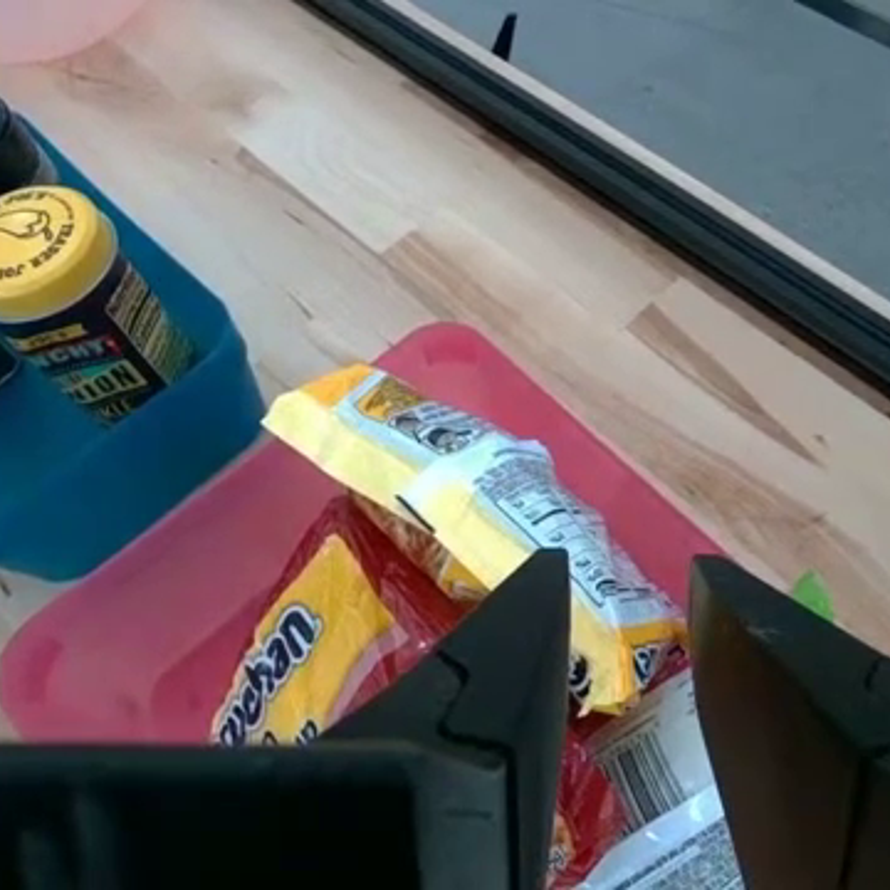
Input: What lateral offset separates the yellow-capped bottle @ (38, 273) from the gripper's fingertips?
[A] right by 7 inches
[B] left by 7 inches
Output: [B] left by 7 inches
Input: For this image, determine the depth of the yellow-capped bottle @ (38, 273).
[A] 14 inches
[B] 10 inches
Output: [B] 10 inches
